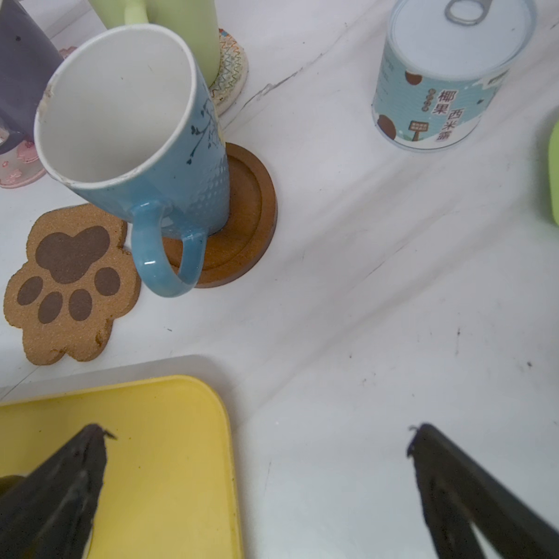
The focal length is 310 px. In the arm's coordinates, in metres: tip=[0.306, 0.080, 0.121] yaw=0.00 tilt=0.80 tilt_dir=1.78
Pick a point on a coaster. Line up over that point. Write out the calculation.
Coaster: at (251, 218)
Going straight down, the gripper lands at: (288, 406)
Error right in the image ≈ -0.021 m
Error up in the image ≈ 0.118 m
Image right, in the arm's axes = (cos(yaw), sin(yaw)) = (cos(0.00), sin(0.00)) = (1.000, 0.000)
Image up, in the arm's axes = (-sin(yaw), cos(yaw)) = (0.000, 1.000)
Move = error right · image right + error up · image up = -0.021 · (1.000, 0.000) + 0.118 · (0.000, 1.000) = (-0.021, 0.118) m
Target = tip + move = (0.306, 0.080) + (-0.021, 0.118) = (0.285, 0.198) m
Distance to move = √((-0.021)² + 0.118²) = 0.120 m
Lined up before moving (within 0.02 m)? 0.120 ≥ 0.02, so no
